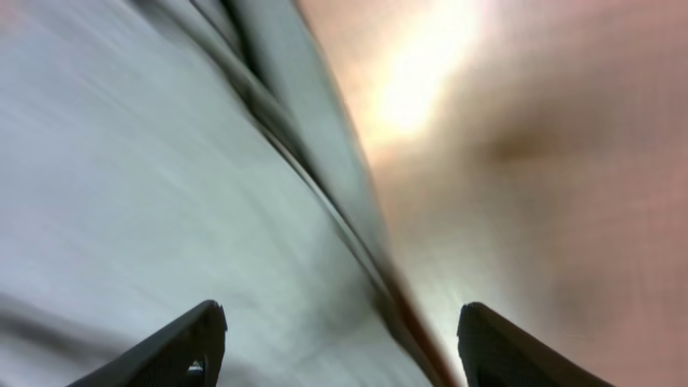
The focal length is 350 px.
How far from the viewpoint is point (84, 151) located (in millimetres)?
213

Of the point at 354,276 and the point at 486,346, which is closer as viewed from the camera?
the point at 486,346

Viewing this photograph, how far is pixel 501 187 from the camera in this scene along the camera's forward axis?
0.462 ft

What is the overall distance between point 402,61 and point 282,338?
160 mm

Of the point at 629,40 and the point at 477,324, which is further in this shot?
the point at 629,40

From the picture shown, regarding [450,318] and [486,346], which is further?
[450,318]

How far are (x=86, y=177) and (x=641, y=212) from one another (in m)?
0.287

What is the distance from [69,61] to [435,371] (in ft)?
0.863

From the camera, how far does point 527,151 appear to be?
13.4 cm

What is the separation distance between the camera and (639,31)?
0.376 feet

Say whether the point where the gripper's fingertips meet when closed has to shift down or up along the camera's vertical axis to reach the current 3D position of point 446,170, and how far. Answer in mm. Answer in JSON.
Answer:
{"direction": "up", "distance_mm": 44}

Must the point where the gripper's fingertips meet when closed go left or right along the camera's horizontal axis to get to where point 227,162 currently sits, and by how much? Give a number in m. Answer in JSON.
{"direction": "left", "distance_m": 0.059}

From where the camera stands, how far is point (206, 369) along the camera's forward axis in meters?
0.083

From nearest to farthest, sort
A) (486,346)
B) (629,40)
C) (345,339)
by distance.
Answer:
1. (486,346)
2. (629,40)
3. (345,339)

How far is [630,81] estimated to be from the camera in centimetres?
11.9

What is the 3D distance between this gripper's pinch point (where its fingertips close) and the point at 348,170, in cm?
8.0

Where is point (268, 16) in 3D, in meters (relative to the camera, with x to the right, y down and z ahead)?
(-0.032, -0.078, 0.154)

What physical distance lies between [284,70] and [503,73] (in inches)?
3.62

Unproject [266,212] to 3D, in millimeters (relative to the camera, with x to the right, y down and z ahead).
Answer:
(-39, 10, 181)

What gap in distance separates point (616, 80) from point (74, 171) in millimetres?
286

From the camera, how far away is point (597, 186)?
0.426 feet

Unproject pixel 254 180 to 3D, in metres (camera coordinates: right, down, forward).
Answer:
(-0.044, -0.006, 0.179)

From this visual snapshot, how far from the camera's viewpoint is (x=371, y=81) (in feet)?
0.482

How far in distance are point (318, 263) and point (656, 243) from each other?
5.48 inches

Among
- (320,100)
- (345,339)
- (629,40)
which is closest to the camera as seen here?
(629,40)

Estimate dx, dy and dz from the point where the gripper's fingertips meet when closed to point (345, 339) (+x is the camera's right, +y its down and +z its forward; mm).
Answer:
(3, 44, 91)

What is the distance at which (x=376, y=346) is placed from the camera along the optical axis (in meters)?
0.180
